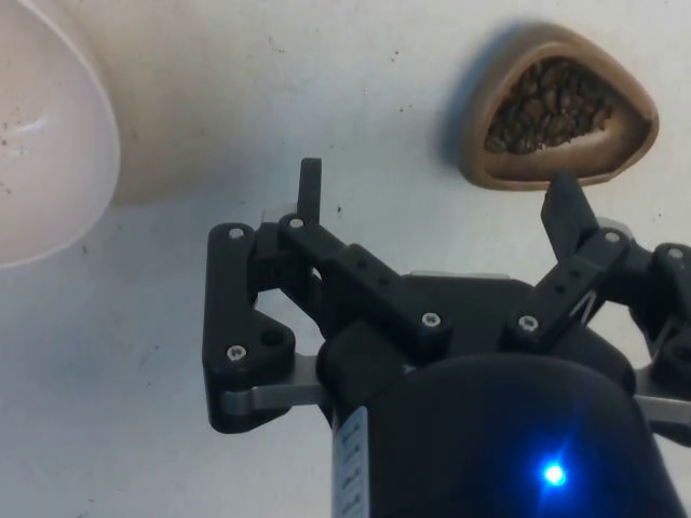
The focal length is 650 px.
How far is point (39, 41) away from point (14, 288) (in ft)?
0.45

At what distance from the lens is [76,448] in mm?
423

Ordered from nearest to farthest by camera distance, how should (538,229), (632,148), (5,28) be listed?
(5,28) < (632,148) < (538,229)

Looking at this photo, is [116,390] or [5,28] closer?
[5,28]

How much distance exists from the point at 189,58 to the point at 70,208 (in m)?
0.08

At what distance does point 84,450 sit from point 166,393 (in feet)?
0.25

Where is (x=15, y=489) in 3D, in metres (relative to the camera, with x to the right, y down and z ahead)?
(-0.222, 0.147, 0.443)

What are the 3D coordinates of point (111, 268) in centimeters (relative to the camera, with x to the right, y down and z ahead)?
(-12.0, -0.1, 33.6)

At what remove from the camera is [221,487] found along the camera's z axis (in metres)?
0.47

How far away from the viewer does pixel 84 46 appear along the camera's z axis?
0.24 m

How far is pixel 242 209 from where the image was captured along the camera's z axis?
32.4 cm

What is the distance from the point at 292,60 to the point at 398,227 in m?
0.10

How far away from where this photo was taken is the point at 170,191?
31.2 centimetres

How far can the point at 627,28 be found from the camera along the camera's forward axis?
0.953 feet

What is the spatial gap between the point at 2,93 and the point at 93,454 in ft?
0.83

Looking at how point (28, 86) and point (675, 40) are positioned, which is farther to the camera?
point (675, 40)

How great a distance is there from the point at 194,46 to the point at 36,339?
190 millimetres

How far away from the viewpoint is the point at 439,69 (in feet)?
0.95

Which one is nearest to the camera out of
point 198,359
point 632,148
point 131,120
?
point 131,120

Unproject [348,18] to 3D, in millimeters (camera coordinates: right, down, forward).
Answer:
(0, -104, 272)

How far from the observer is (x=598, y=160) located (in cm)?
32.0

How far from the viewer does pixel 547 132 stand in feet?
1.01

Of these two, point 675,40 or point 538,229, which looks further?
point 538,229
